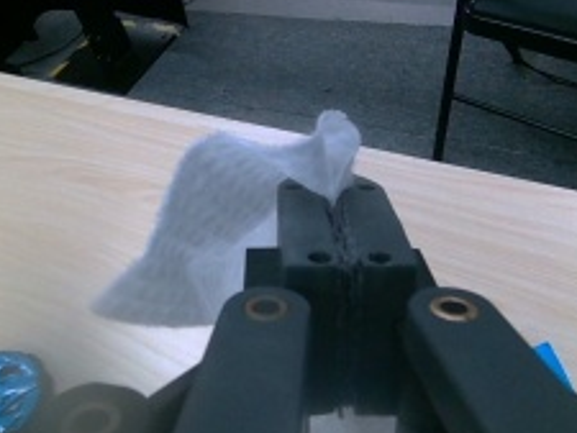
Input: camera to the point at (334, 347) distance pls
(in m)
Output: About 0.086 m.
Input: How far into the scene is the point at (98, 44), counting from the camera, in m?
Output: About 1.705 m.
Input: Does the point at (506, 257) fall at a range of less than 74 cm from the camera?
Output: Yep.
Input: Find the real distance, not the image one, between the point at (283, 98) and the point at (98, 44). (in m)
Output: About 0.638 m.
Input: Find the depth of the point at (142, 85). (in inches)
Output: About 67.3 in.
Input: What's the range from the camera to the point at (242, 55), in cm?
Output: About 170.0 cm.
